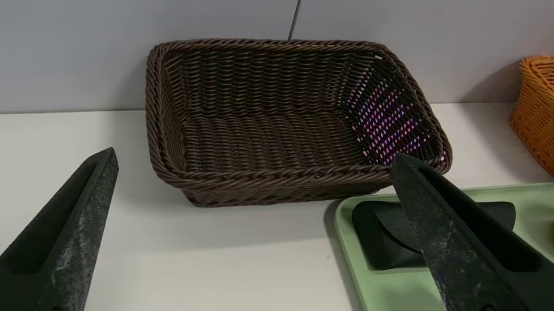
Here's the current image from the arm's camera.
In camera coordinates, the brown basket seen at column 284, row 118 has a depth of 19.6in.
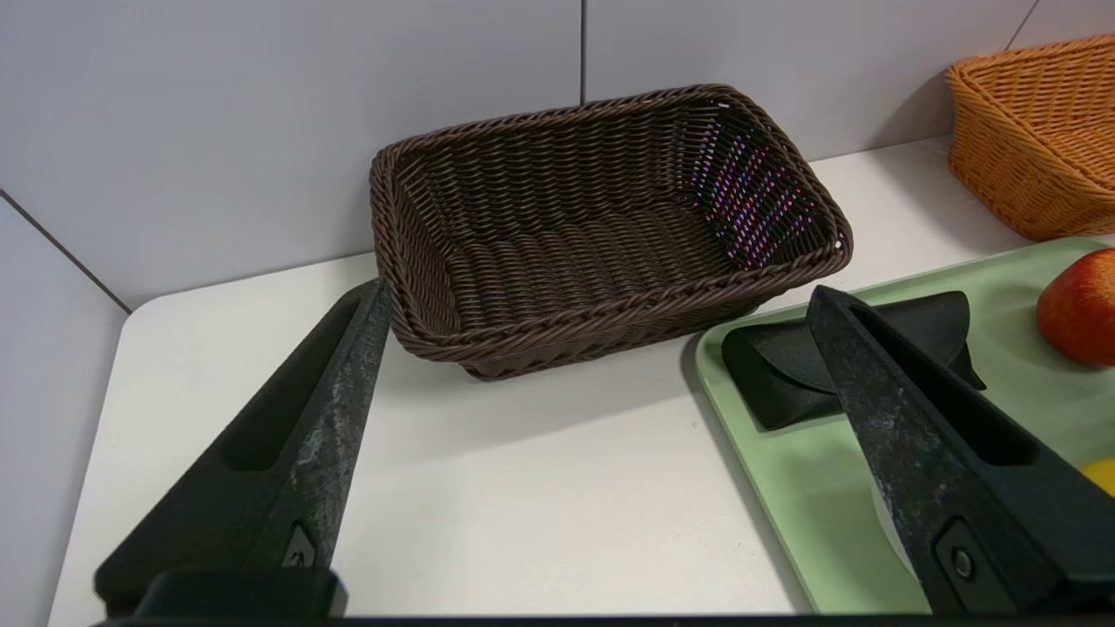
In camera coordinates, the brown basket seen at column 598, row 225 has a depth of 19.4in.
